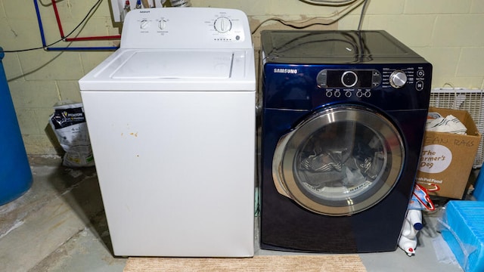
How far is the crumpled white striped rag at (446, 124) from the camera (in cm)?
182.9
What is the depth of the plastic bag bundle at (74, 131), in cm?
220.7
